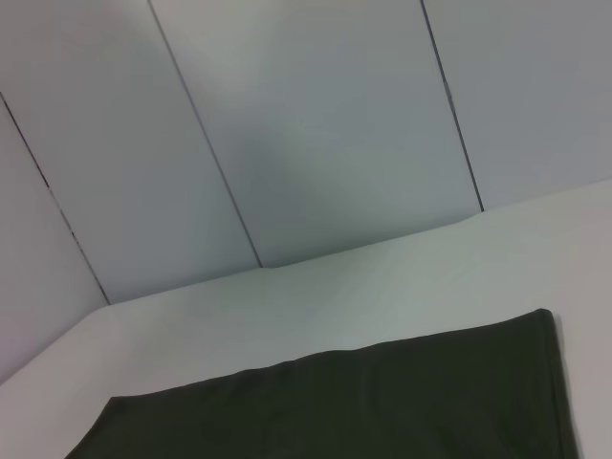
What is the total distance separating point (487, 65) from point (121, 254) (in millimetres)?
733

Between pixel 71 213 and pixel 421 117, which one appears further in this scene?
pixel 71 213

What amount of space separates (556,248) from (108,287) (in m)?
0.836

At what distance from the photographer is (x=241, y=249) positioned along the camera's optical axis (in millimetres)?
1038

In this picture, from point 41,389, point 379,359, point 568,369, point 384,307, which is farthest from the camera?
point 41,389

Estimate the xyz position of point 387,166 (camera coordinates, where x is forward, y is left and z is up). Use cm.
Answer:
(91.0, -12.0, 10.1)

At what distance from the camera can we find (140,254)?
1.103 meters

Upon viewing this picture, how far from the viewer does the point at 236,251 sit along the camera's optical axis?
1.044 meters

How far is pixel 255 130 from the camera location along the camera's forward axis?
951mm

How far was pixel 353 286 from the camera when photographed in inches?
31.48

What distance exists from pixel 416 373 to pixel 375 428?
0.077 metres

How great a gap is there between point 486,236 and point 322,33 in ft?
1.253

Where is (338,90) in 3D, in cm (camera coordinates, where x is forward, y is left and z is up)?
(89.0, -4.0, 21.6)

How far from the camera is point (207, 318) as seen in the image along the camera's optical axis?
891 millimetres

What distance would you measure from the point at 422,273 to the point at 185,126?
0.483 meters

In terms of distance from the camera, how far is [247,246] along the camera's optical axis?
1033mm

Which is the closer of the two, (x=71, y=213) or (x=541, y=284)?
(x=541, y=284)

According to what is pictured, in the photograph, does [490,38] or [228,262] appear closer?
[490,38]

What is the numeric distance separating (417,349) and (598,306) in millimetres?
169

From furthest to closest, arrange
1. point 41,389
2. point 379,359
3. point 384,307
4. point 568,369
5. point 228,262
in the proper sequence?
1. point 228,262
2. point 41,389
3. point 384,307
4. point 379,359
5. point 568,369

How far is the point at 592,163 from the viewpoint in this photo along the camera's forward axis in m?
0.824

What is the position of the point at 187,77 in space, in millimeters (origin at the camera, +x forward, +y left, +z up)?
(952, 202, 250)

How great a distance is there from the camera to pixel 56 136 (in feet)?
3.470
